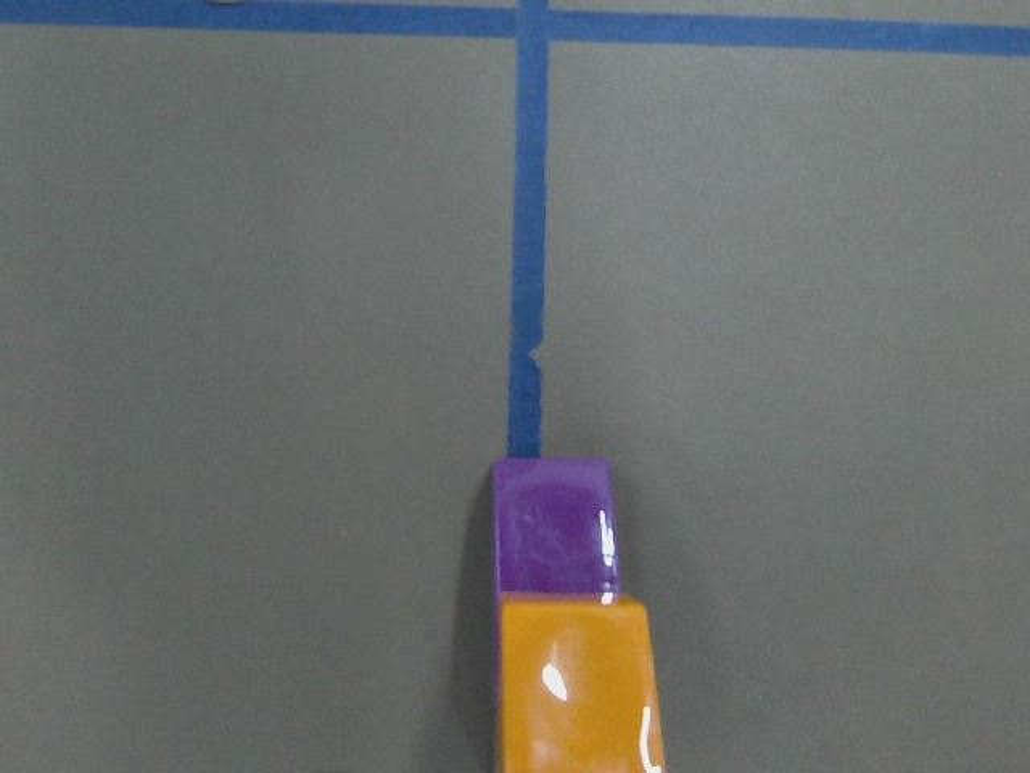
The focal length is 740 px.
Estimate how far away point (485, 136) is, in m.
0.227
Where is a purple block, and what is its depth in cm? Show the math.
Location: (552, 503)
Opposite edges: (496, 526), (613, 526)
Apparent size = 613 - 496 = 117 px
Actual size ≈ 3.0 cm
Distance from the camera = focal length × actual size / apparent size = 740 × 3.0 / 117 = 19.0 cm
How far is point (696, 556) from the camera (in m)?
0.215
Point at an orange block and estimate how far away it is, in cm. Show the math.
Location: (576, 664)
Opposite edges: (501, 683), (655, 683)
Apparent size = 655 - 501 = 154 px
Actual size ≈ 3.2 cm
Distance from the camera = focal length × actual size / apparent size = 740 × 3.2 / 154 = 15.4 cm
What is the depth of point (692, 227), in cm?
22.5
